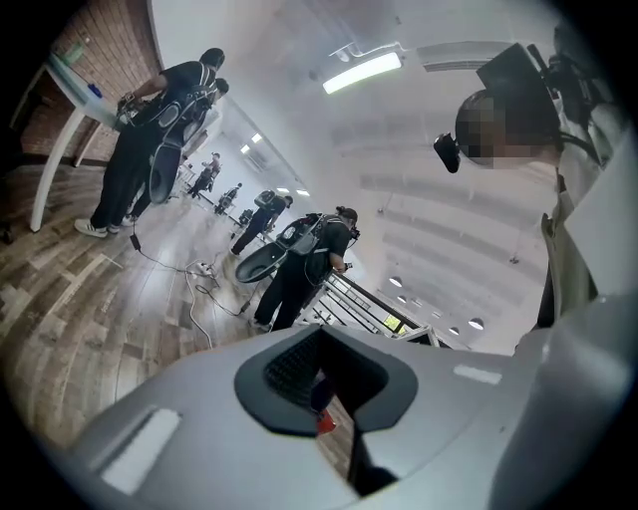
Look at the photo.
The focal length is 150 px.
**How far away does the spot at (x=211, y=343) sit from the point where this was shot? Round it. Answer in a sentence.**
It's roughly 81 cm from the lens.

**i need the depth for the spot at (x=297, y=160)
Round it. Tell me briefly.**
About 294 cm.

**Who's farther from the camera here, the spot at (x=210, y=285) or the spot at (x=371, y=123)? Answer in a sentence.**
That would be the spot at (x=371, y=123).

**The spot at (x=371, y=123) and the spot at (x=304, y=320): distance? Round it. Tell me briefly.**
approx 357 cm

